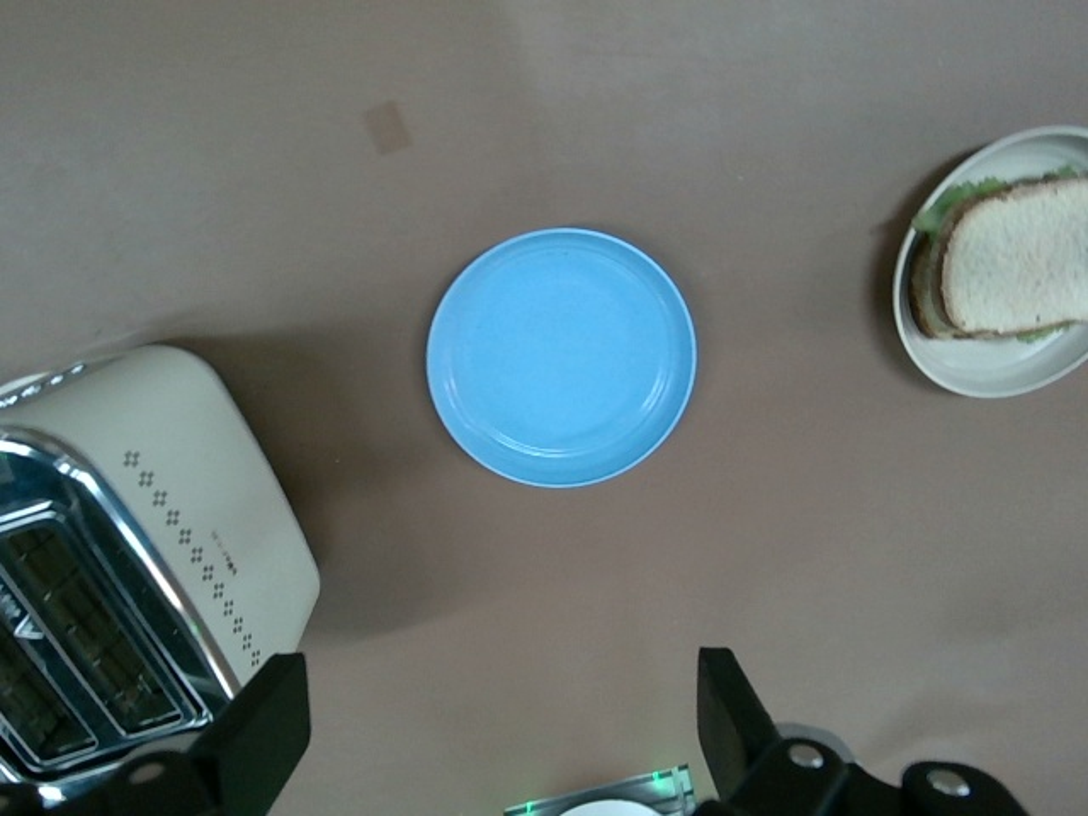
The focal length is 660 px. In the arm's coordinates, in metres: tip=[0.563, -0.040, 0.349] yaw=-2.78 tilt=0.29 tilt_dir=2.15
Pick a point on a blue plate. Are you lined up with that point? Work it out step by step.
Blue plate: pixel (561, 347)
Going straight down, the gripper lands at: (504, 329)
Gap right in the image ≈ 0.042 m
Gap up in the image ≈ -0.015 m
Image right, in the arm's axes = (cos(yaw), sin(yaw)) = (cos(-2.78), sin(-2.78)) = (-0.935, -0.354)
Image up, in the arm's axes = (-sin(yaw), cos(yaw)) = (0.354, -0.935)
Move = gap right × image right + gap up × image up = 0.042 × (-0.935, -0.354) + (-0.015) × (0.354, -0.935) = (-0.045, -0.001) m
Target = tip + move = (0.563, -0.040) + (-0.045, -0.001) = (0.518, -0.041) m
Distance to move = √((-0.045)² + (-0.001)²) = 0.045 m
Lined up (within 0.02 m)? 0.045 ≥ 0.02, so no
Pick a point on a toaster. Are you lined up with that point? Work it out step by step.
Toaster: pixel (160, 573)
Going straight down, the gripper lands at: (504, 329)
Gap right in the image ≈ -0.187 m
Gap up in the image ≈ -0.084 m
Image right, in the arm's axes = (cos(yaw), sin(yaw)) = (cos(-2.78), sin(-2.78)) = (-0.935, -0.354)
Image up, in the arm's axes = (-sin(yaw), cos(yaw)) = (0.354, -0.935)
Move = gap right × image right + gap up × image up = -0.187 × (-0.935, -0.354) + (-0.084) × (0.354, -0.935) = (0.145, 0.145) m
Target = tip + move = (0.563, -0.040) + (0.145, 0.145) = (0.708, 0.105) m
Distance to move = √(0.145² + 0.145²) = 0.205 m
Lined up (within 0.02 m)? 0.205 ≥ 0.02, so no
